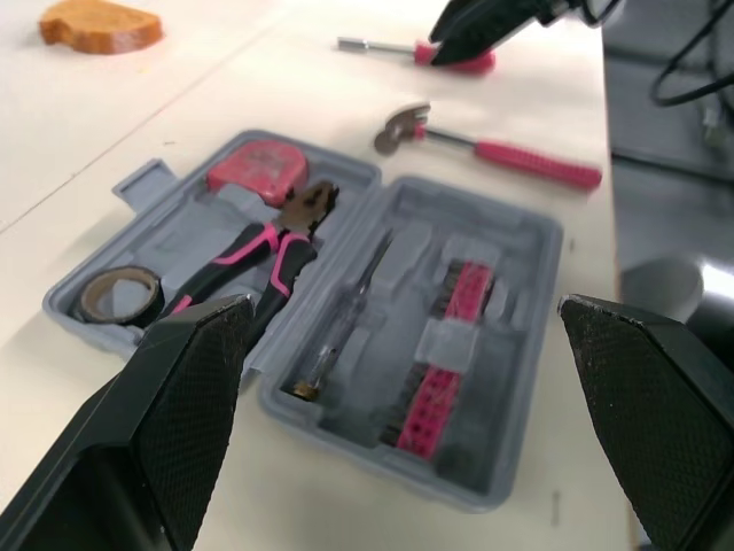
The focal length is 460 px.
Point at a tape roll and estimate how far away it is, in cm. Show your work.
Position in the image: (98, 287)
Opposite edges: (80, 291), (164, 299)
Apparent size = √((164 - 80)² + (299 - 291)²) = 84 px
Actual size ≈ 4.5 cm
Distance from the camera = focal length × actual size / apparent size = 460 × 4.5 / 84 = 24.6 cm
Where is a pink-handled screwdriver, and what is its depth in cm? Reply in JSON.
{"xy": [421, 52], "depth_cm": 48.8}
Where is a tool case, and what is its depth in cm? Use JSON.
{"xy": [442, 224], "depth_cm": 30.7}
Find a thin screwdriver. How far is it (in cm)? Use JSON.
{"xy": [350, 304], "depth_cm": 25.4}
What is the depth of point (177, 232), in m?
0.288
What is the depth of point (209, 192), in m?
0.314
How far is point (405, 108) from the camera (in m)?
0.426
